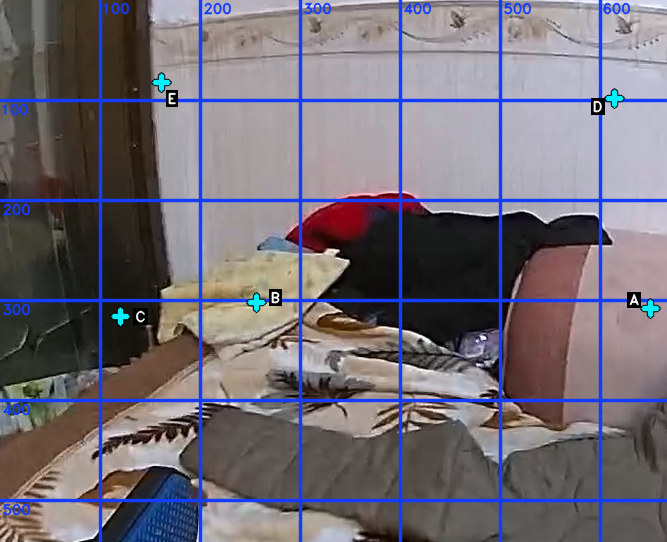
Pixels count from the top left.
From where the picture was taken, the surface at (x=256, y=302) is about 43.3 inches away.
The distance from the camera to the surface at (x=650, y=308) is 31.9 inches.
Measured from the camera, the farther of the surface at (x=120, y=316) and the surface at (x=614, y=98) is the surface at (x=120, y=316).
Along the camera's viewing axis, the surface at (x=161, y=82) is 53.7 inches out.
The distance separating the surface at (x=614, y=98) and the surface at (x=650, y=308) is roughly 15.4 inches.
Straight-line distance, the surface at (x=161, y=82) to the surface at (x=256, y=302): 23.8 inches.
